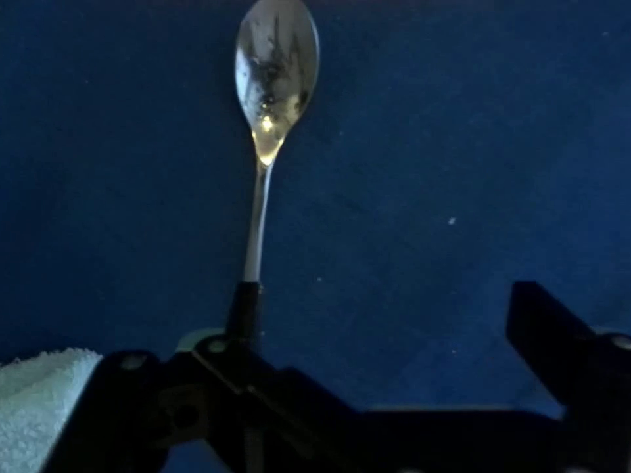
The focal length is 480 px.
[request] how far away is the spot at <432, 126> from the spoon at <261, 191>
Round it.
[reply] 8 cm
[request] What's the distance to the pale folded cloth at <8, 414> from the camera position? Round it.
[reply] 20 cm
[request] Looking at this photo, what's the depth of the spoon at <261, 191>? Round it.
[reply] 21 cm
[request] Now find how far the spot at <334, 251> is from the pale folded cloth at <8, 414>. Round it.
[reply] 15 cm
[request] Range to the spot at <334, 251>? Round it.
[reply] 22 cm
